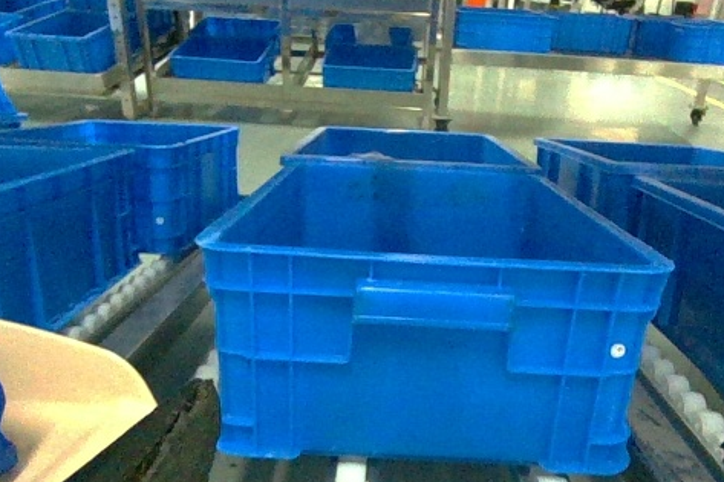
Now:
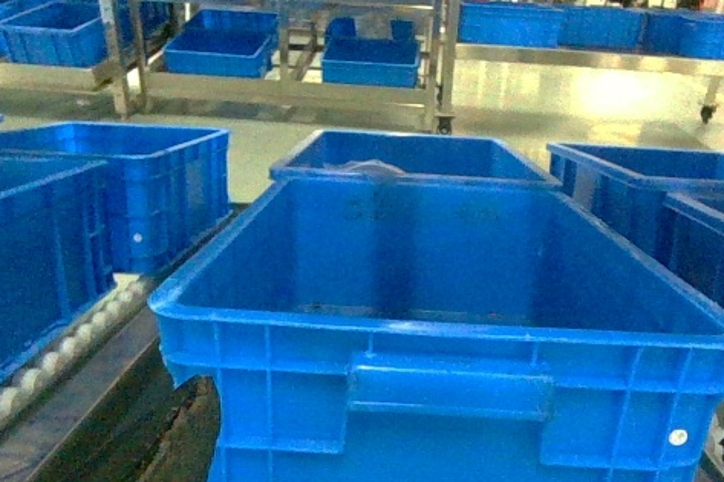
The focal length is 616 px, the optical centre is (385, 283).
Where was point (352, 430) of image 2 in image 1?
[357, 344]
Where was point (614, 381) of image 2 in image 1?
[563, 301]
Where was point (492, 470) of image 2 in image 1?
[469, 378]
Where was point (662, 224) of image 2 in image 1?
[631, 203]
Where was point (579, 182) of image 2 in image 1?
[562, 172]
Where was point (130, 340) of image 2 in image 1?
[160, 302]
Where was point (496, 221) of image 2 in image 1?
[483, 201]
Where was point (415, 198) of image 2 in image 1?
[410, 181]
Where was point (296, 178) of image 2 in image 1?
[304, 163]
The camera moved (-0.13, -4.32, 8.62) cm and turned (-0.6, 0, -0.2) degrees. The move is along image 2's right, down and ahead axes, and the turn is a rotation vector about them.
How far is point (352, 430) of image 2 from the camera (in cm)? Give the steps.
In image 1: (357, 344)
Lens distortion: small
With the camera's turn undone = (357, 344) rotated by (0.6, 0, 0.2) degrees = (357, 337)
Disparity in y = 337 - 430 = -93 px
Pixels from centre = 337 - 283 = 54 px
Depth = (focal length * move down - pixels from centre * move ahead) / disparity = (616 * (-4.32) - 54 * 8.62) / (-93) = (-2661.12 - 465.48) / (-93) = -3126.6 / (-93) = 33.6 cm
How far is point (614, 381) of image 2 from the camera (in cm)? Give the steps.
In image 1: (563, 301)
Lens distortion: small
With the camera's turn undone = (563, 301) rotated by (0.6, 0, 0.2) degrees = (563, 295)
Disparity in y = 295 - 381 = -86 px
Pixels from centre = 295 - 283 = 12 px
Depth = (focal length * move down - pixels from centre * move ahead) / disparity = (616 * (-4.32) - 12 * 8.62) / (-86) = (-2661.12 - 103.44) / (-86) = -2764.56 / (-86) = 32.1 cm
